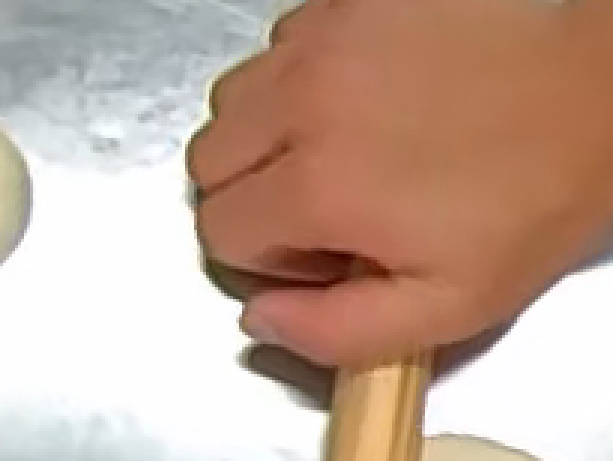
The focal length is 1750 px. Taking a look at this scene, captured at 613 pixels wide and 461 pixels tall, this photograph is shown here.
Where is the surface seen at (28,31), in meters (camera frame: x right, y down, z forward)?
(-0.087, -0.063, 0.546)

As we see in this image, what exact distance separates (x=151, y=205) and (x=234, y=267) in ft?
0.137

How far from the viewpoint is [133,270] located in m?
0.529

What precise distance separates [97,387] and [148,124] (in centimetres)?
8.3

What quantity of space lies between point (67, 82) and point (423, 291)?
138mm

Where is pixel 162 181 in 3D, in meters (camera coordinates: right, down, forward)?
(-0.044, -0.015, 0.534)

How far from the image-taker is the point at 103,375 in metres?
0.521

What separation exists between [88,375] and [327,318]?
8.2cm

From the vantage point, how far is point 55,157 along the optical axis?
535 millimetres

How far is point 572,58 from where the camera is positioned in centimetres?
48.0

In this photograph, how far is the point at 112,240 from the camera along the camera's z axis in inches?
20.89

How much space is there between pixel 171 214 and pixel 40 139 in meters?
0.047

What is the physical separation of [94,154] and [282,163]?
78 mm

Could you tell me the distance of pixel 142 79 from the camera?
21.41 inches

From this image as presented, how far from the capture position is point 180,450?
0.517 meters

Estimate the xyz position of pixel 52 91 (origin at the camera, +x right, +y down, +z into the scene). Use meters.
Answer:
(-0.079, -0.043, 0.541)

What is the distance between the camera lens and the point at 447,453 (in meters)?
0.524

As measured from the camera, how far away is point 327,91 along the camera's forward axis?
1.598 feet
